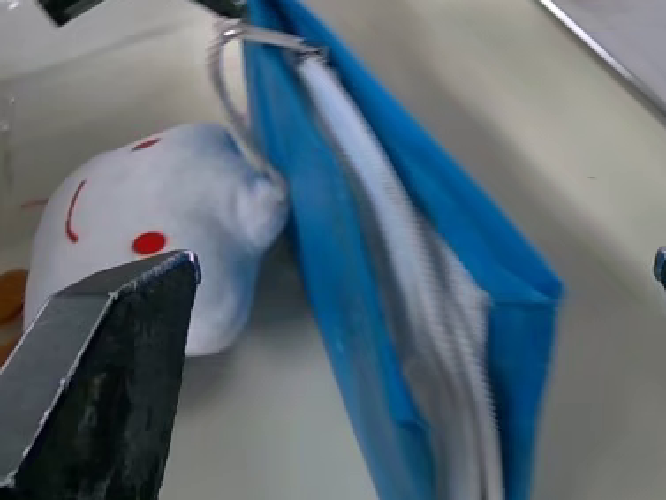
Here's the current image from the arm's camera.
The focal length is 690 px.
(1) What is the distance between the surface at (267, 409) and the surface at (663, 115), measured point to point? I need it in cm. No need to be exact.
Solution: approx. 15 centimetres
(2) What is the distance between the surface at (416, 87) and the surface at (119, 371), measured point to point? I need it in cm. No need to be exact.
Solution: approx. 20 centimetres
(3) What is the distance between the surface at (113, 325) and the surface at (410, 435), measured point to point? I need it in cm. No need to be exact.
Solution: approx. 5 centimetres
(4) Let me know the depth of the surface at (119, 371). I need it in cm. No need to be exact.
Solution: approx. 7 centimetres
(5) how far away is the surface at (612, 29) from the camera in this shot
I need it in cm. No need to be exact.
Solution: approx. 26 centimetres
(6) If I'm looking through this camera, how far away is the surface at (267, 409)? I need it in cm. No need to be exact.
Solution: approx. 17 centimetres
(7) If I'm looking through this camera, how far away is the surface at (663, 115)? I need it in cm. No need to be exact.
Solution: approx. 22 centimetres
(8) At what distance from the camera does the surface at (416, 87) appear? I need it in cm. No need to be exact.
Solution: approx. 25 centimetres
